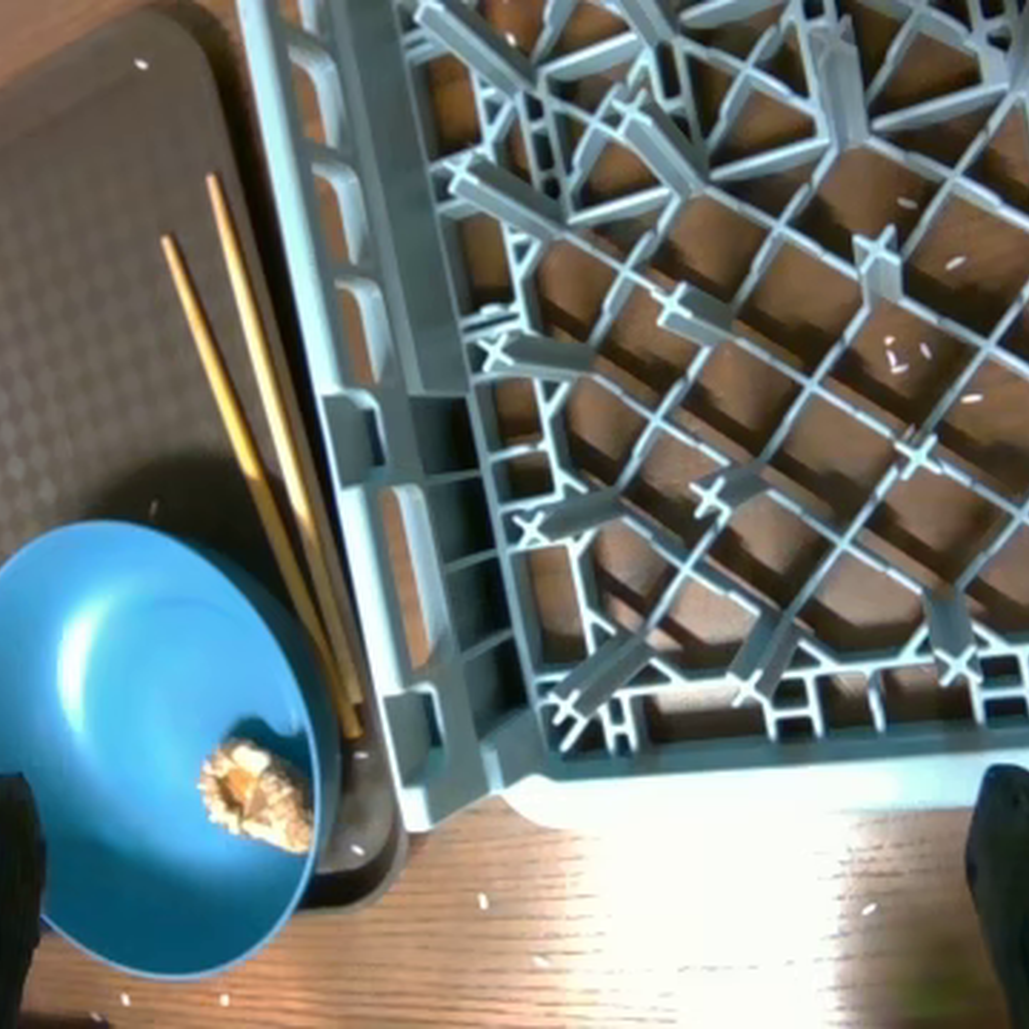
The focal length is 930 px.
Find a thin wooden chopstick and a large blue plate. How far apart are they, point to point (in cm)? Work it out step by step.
Thin wooden chopstick: at (167, 241), depth: about 41.8 cm
Large blue plate: at (135, 655), depth: about 45.0 cm
Gap in the image plane: about 19.4 cm
Depth gap = 45.0 - 41.8 = 3.2 cm
Total distance = sqrt(gap in the image plane^2 + depth gap^2) = sqrt(19.4^2 + 3.2^2) = 19.7 cm
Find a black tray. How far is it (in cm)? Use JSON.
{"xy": [21, 410], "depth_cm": 46.7}
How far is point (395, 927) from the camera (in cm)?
41.6
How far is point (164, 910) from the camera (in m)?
0.425
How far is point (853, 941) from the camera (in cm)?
34.0
